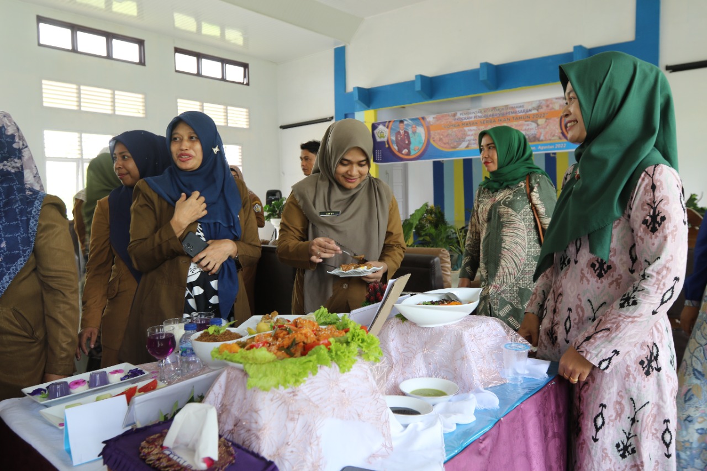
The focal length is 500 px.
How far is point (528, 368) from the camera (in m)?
1.396
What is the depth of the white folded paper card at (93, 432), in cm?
96.9
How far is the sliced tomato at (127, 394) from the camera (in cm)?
116.4
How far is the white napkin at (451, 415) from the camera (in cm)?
115.0
